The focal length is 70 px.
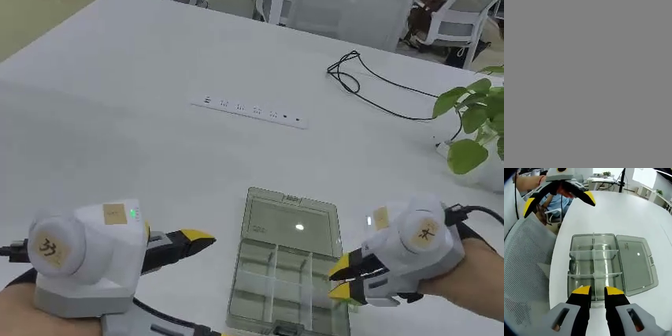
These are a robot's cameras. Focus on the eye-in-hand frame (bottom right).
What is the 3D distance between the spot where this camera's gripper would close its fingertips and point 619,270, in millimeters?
64

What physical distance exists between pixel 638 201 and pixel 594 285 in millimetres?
716

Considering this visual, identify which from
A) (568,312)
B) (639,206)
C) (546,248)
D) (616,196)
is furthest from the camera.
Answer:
(616,196)

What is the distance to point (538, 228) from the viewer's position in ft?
0.648

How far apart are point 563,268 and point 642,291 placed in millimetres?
221

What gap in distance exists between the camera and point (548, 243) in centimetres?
23.7

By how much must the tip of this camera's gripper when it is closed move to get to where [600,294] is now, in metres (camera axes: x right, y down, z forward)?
(0.007, 0.040, 0.039)

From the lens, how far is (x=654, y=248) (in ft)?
0.674

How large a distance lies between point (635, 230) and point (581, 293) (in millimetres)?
301

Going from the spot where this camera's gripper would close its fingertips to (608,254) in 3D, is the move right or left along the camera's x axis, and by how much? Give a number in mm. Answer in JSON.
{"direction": "right", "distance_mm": 30}

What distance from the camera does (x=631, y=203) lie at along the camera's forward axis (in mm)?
380

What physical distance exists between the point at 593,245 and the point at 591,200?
0.131m

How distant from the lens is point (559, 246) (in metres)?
0.241

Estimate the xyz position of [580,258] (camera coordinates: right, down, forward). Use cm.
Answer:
(-2.1, 1.8, 20.2)

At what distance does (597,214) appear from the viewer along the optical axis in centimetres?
31.0

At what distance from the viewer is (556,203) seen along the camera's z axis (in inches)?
29.44

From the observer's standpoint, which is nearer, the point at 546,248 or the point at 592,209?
the point at 546,248

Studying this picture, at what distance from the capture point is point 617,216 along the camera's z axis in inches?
11.78

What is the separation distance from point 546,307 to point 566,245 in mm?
217

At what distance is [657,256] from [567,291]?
1.037 feet

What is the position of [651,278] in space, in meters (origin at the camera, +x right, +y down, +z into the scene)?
(0.171, 0.074, 0.139)

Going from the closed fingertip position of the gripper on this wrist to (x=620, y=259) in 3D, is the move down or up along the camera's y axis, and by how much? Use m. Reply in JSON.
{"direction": "up", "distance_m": 0.047}

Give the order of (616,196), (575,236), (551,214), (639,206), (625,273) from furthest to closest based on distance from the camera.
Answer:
(551,214)
(616,196)
(639,206)
(575,236)
(625,273)

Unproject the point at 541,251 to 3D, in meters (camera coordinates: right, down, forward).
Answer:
(-0.156, -0.003, 0.211)

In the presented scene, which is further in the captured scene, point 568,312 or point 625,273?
point 625,273

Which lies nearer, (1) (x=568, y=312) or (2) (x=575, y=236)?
(1) (x=568, y=312)

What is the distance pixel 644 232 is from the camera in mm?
247
